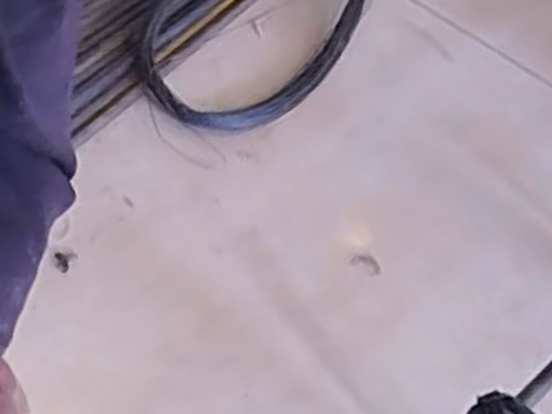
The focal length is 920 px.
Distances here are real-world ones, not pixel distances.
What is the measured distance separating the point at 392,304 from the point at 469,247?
72 mm

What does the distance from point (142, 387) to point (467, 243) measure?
23.0 centimetres

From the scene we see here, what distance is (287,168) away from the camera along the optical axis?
24.38 inches

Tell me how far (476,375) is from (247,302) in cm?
13.4

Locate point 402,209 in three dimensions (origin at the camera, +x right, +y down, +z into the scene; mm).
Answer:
(81, 2, 615)

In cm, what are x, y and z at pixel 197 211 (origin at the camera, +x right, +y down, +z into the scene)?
(-5.0, 0.3, 58.7)

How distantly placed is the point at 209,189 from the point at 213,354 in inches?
4.75

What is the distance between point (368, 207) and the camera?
61.3cm

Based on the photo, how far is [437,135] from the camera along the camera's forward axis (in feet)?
2.186

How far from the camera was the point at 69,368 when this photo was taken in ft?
1.639

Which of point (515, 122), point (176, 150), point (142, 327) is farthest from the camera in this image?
point (515, 122)

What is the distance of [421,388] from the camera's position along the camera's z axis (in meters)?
0.524

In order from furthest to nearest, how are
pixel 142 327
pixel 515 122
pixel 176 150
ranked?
1. pixel 515 122
2. pixel 176 150
3. pixel 142 327

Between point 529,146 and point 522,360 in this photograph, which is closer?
point 522,360

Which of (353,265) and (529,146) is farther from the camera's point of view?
(529,146)

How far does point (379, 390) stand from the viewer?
1.710 feet

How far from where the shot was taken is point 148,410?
495 millimetres

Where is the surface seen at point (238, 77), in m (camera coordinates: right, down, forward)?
(-0.028, -0.095, 0.679)

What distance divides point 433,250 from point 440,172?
7.0 centimetres

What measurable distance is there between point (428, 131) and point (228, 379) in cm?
25.3

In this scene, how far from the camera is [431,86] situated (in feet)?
2.278

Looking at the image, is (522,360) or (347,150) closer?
(522,360)

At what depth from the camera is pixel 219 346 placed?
529 mm
